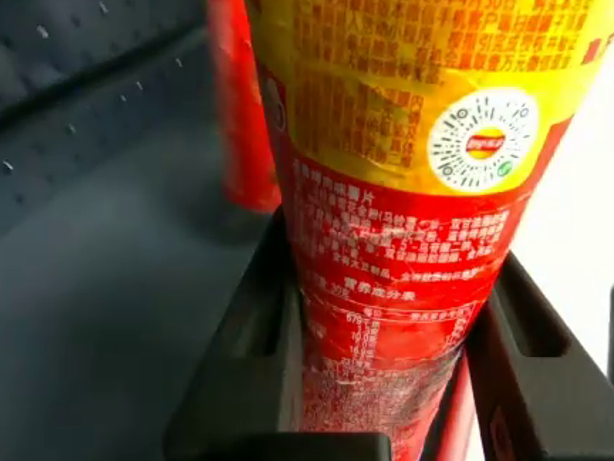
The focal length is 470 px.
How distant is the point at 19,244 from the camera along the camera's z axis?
27.7 cm

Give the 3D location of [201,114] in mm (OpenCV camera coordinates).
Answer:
(-89, -98, 405)

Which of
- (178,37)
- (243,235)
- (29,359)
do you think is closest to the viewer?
(29,359)

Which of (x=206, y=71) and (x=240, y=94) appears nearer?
(x=240, y=94)

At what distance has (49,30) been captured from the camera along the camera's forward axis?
29.1 cm

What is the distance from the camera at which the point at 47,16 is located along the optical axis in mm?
289

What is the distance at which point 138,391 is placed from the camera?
0.21m

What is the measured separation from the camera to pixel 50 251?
274 mm

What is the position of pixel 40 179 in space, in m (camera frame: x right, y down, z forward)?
(-0.163, -0.031, 0.301)

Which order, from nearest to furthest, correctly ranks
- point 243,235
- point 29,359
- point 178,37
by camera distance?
point 29,359 → point 243,235 → point 178,37

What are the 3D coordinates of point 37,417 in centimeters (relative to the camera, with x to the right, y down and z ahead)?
(-11.0, 7.7, 20.0)

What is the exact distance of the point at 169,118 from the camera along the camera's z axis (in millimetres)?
390

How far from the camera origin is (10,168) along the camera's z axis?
0.28 m

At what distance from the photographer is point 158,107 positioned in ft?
1.24

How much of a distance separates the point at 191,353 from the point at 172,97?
0.779ft

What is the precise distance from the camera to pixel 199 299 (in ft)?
0.83

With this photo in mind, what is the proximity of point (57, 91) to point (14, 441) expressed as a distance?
0.21 meters

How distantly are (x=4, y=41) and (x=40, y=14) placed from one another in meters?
0.03

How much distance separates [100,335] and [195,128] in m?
0.20

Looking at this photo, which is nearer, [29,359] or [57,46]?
[29,359]

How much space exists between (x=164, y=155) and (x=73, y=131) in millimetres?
61

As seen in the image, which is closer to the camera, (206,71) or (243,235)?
(243,235)

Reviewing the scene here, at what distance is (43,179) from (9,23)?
0.09 metres
